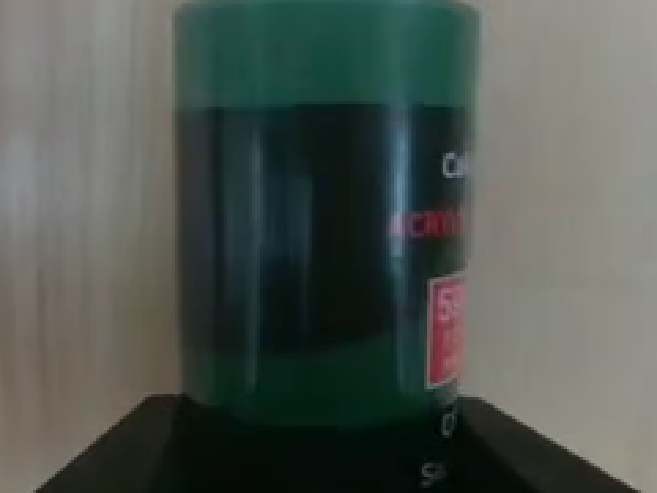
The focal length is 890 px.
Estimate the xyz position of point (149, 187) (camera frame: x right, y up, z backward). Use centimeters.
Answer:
(-2.4, 0.8, -11.6)

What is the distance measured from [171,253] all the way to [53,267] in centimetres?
1.6

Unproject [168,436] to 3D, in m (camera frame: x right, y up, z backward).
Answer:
(-0.017, -0.020, -0.089)

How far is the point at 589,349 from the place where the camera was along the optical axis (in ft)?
0.422

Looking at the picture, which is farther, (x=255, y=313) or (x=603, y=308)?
(x=603, y=308)

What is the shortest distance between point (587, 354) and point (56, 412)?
0.246 feet

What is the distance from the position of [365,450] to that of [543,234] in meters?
0.050

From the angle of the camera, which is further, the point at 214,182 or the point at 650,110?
the point at 650,110

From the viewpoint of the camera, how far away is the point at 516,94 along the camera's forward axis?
0.121 metres

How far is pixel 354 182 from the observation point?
85 millimetres

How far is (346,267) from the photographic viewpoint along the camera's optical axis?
0.283 feet

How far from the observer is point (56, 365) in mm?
117

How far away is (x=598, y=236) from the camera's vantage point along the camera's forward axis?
0.414ft

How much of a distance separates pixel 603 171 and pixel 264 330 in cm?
6.1

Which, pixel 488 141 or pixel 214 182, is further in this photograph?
pixel 488 141

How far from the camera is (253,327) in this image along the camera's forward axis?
0.087 m

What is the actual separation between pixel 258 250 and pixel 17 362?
49mm

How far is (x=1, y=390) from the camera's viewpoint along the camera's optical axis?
0.382 feet

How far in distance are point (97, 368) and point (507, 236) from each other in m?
0.059

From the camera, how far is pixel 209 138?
0.290 feet

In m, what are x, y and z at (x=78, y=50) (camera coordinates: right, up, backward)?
(-0.032, 0.025, -0.112)
